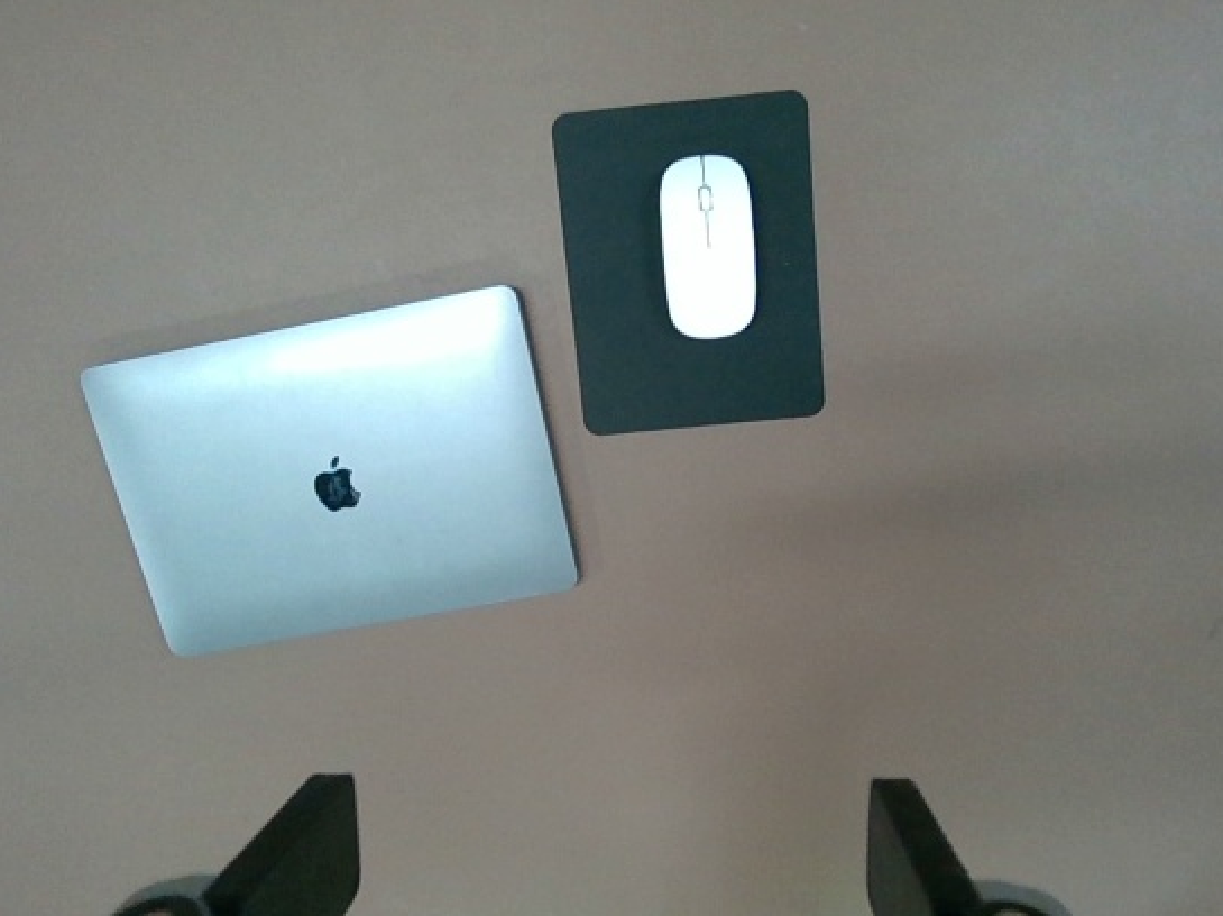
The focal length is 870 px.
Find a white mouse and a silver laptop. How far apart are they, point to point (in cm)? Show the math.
White mouse: pixel (707, 216), depth ≈ 54.9 cm
Silver laptop: pixel (348, 472), depth ≈ 59.6 cm
Offset in the image plane ≈ 29.2 cm
Depth offset = 59.6 - 54.9 = 4.7 cm
Total distance = sqrt(offset in the image plane^2 + depth offset^2) = sqrt(29.2^2 + 4.7^2) = 29.6 cm
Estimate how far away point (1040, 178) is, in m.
0.564
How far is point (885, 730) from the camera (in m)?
0.646
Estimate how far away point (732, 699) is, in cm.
64.1
